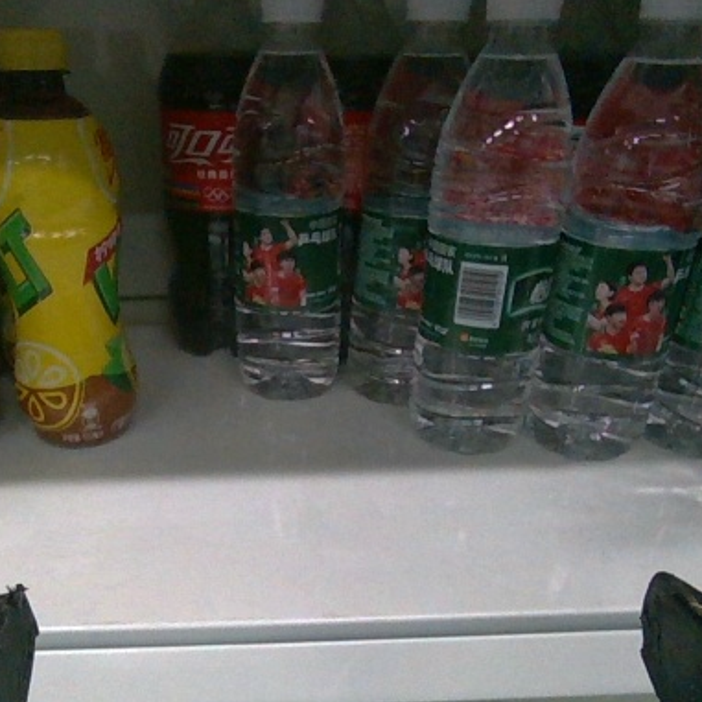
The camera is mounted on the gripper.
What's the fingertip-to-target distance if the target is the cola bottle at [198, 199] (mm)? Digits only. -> 404
